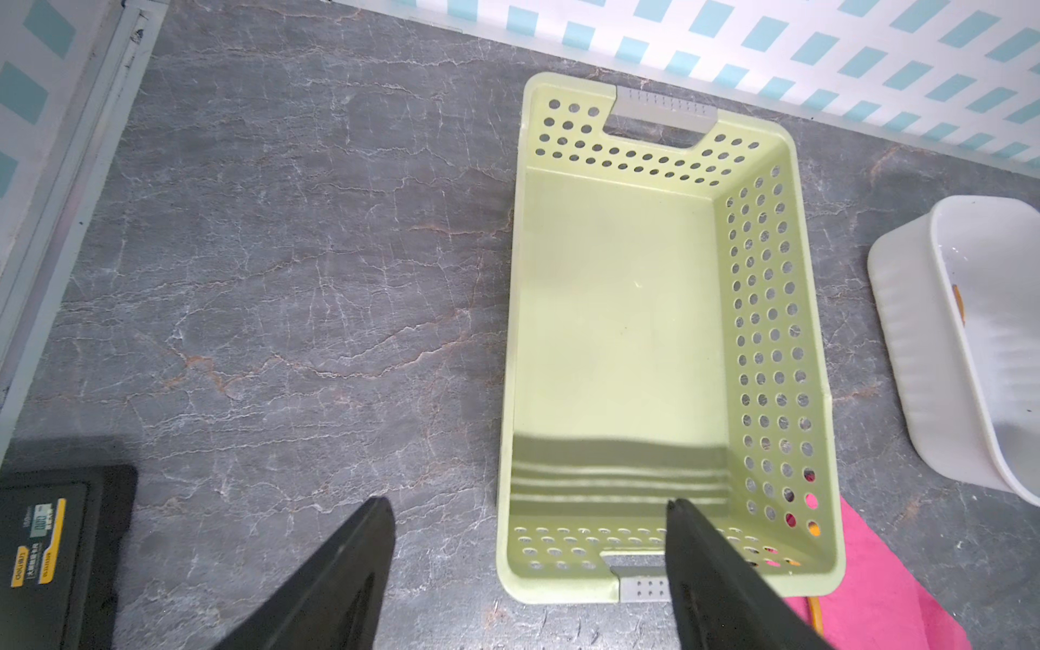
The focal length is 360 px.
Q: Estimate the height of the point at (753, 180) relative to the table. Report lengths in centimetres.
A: Its height is 5.2 cm.
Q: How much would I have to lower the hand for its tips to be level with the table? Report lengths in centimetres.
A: I'd estimate 18.3 cm.
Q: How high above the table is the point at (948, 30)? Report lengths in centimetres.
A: Its height is 8.2 cm.
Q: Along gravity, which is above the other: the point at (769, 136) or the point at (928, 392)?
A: It's the point at (769, 136).
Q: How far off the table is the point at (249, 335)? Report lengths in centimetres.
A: Its height is 0.0 cm.
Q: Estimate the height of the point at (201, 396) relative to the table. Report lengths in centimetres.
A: Its height is 0.0 cm.
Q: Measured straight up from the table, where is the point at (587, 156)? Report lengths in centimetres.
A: Its height is 3.0 cm.
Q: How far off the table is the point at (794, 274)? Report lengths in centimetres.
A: Its height is 7.5 cm.
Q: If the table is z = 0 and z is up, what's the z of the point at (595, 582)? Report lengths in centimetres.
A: It's 8.5 cm up.
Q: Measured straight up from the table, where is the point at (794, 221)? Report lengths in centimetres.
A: Its height is 8.0 cm.
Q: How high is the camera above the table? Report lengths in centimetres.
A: It's 28.4 cm up.
